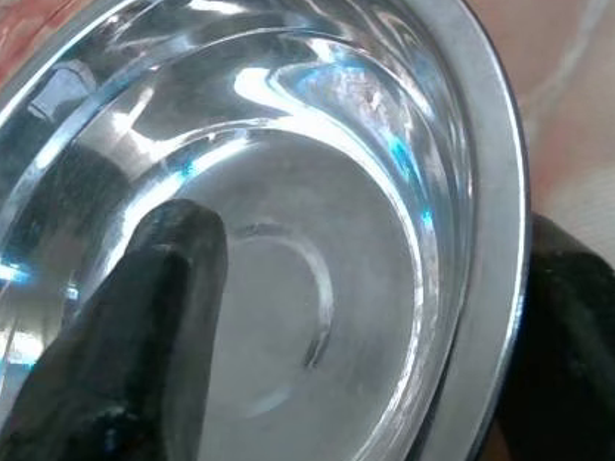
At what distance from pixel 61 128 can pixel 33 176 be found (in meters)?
0.015

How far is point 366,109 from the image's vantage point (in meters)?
0.133

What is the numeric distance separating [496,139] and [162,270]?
0.146ft

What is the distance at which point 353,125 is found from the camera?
138 mm

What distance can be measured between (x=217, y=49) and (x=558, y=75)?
81 mm

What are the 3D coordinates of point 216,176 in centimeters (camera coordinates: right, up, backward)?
(-2.6, 1.5, -16.3)

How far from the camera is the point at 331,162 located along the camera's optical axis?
0.141 m

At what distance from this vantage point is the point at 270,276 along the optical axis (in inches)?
5.61

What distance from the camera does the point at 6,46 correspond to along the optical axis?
0.953 feet

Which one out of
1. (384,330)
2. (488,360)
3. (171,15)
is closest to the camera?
(488,360)

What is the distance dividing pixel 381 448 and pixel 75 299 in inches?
3.95

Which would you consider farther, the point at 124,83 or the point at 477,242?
the point at 124,83

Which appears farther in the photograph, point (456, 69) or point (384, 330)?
point (384, 330)

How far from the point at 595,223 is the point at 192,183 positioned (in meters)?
0.102

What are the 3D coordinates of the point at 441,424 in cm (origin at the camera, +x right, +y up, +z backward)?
(1.4, -2.1, -6.4)

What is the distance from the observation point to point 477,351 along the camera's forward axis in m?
0.064

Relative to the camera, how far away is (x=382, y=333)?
4.81 inches

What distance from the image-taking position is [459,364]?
65 millimetres

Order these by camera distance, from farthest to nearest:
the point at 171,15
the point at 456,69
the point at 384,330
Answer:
1. the point at 171,15
2. the point at 384,330
3. the point at 456,69

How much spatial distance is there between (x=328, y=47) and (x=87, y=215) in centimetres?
8.4

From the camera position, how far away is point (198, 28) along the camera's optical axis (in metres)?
0.148

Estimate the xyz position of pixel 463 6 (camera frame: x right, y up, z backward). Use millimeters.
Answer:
(22, 32, -85)

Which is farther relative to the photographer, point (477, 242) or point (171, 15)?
point (171, 15)
